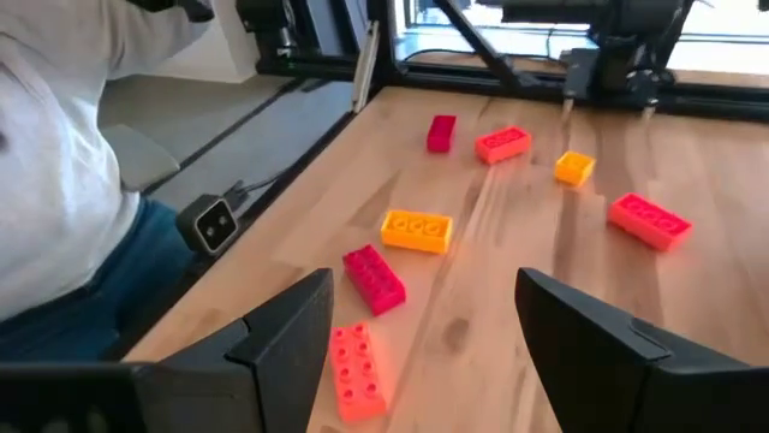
Which would be the incorrect pick if the instruction was 'take the one on the right in this view', the orange-red block at column 506, row 143 or the orange block at column 362, row 404?
a) the orange block b) the orange-red block
a)

If the camera image were flipped horizontally, on which side of the orange-red block at column 506, row 143 would the red block at column 375, row 280 appear, left or right?
a) right b) left
a)

